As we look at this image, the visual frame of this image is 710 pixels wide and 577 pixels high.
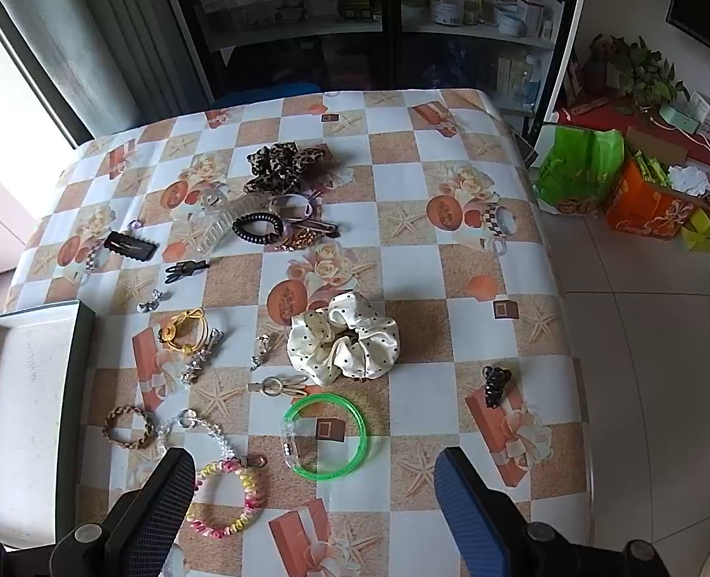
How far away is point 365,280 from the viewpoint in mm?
397

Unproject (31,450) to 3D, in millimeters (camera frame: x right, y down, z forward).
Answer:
(-367, 170, 299)

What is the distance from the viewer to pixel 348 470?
0.987ft

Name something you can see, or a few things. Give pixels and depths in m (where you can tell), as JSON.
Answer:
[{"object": "cream scrunchie", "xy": [343, 338], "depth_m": 0.336}, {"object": "green bangle", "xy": [327, 445]}, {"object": "pink-yellow coil bracelet", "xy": [226, 499]}, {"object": "empty shallow tray", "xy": [14, 409], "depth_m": 0.322}]

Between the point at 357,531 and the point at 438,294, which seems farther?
the point at 438,294

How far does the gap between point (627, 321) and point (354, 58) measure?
105.5cm

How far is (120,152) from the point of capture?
55.1cm

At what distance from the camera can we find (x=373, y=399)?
13.22 inches

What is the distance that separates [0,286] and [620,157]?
2.272 m

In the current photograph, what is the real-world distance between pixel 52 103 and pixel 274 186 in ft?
1.730

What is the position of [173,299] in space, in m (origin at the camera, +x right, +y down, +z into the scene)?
(-0.198, 0.008, 0.397)

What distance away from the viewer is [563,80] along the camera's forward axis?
0.874 metres

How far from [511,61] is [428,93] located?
1.967ft

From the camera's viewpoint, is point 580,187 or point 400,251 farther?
point 580,187

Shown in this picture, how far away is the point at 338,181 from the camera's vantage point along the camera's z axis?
47.2 centimetres

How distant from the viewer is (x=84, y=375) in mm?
349

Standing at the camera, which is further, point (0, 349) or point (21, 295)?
point (21, 295)

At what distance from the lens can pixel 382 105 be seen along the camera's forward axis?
0.551 m
